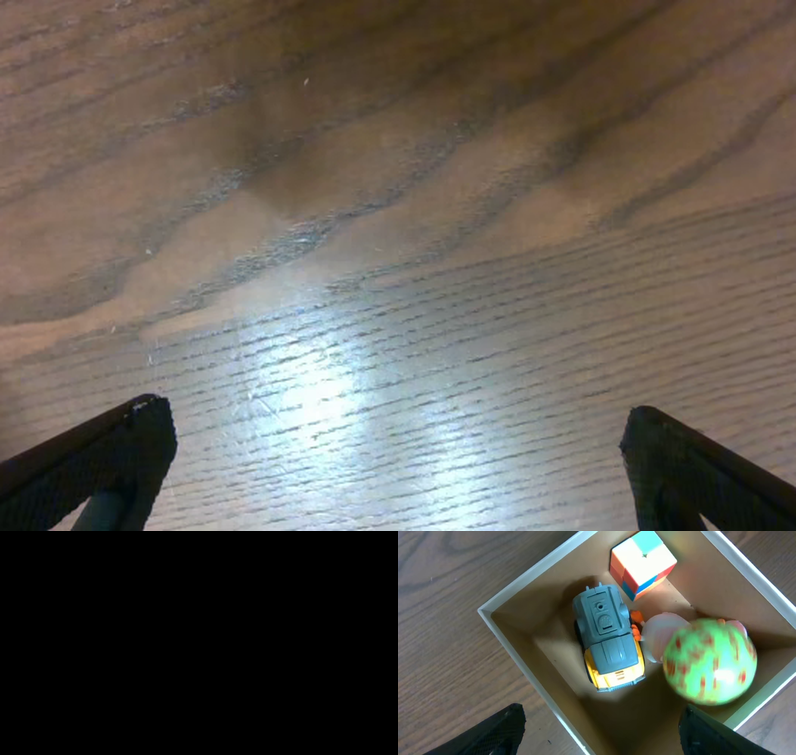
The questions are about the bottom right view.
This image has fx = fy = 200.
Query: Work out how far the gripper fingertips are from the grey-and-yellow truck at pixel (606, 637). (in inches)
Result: around 3.6 in
